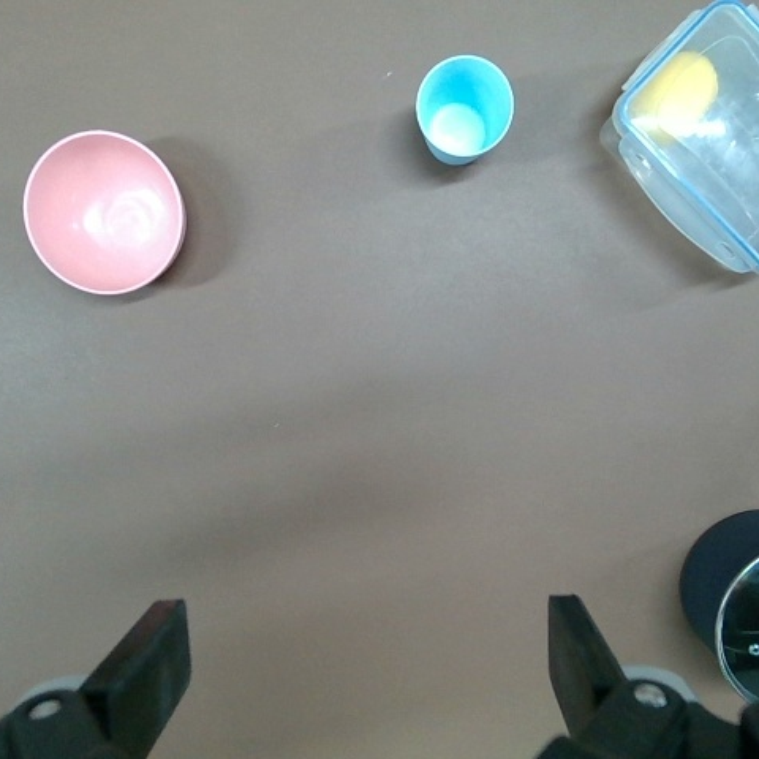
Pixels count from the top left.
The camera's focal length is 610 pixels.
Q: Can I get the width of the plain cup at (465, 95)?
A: Somewhere near 8.3 cm.
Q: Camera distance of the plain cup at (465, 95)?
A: It's 53.4 cm away.
